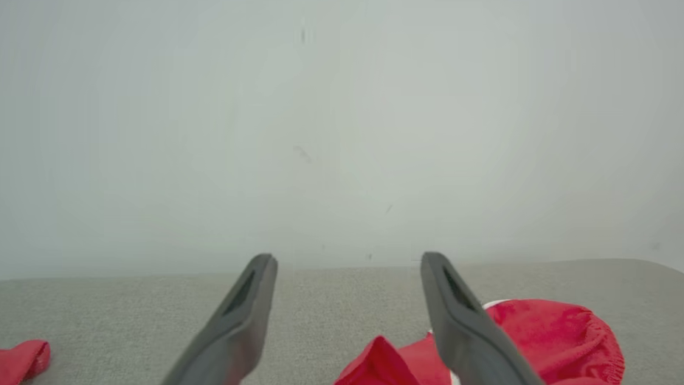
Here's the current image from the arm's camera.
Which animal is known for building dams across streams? The beaver
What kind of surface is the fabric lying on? A flat, speckled grey surface
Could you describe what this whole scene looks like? Two dark grey gripper fingers reach in from the bottom over a grey surface with a plain pale wall behind it. A crumpled piece of red fabric with some white trim lies at the lower right, partly behind the right finger. Another bit of red fabric peeks in at the lower left edge.
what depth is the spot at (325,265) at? 24.6 inches.
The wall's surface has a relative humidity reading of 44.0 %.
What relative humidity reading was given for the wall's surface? 44.0 %
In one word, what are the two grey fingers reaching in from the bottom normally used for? Gripping
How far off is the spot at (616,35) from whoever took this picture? 25.3 inches.
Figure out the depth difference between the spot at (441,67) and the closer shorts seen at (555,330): 11.4 inches.
